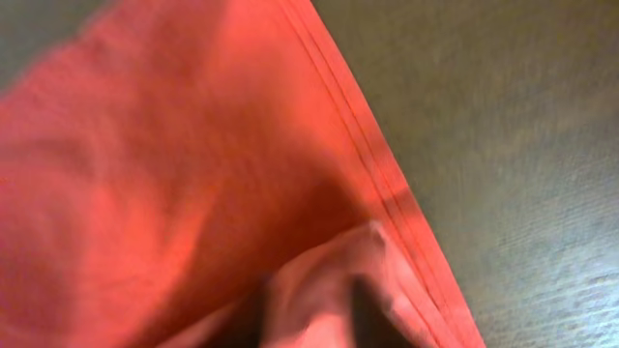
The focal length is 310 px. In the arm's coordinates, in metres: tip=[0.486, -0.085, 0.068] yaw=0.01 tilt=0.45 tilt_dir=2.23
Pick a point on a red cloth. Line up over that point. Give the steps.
Red cloth: at (196, 158)
Spot straight below the gripper: (345, 230)
Gap right in the image ≈ -0.089 m
Gap up in the image ≈ 0.036 m
Image right, in the arm's axes = (cos(yaw), sin(yaw)) = (cos(0.01), sin(0.01)) = (1.000, 0.010)
Image up, in the arm's axes = (-sin(yaw), cos(yaw)) = (-0.010, 1.000)
Move = gap right × image right + gap up × image up = -0.089 × (1.000, 0.010) + 0.036 × (-0.010, 1.000) = (-0.089, 0.035) m
New position = tip + move = (0.486, -0.085) + (-0.089, 0.035) = (0.397, -0.050) m
Distance to move = √((-0.089)² + 0.035²) = 0.096 m
Lined up before moving (within 0.02 m)? 0.096 ≥ 0.02, so no
